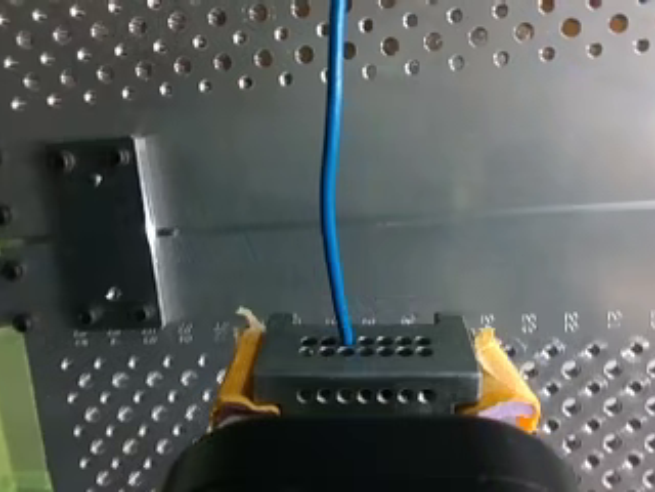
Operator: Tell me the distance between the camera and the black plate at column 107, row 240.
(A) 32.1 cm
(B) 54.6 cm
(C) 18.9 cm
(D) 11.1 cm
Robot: A
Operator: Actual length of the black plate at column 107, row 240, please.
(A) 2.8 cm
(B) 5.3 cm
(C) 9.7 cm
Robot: C
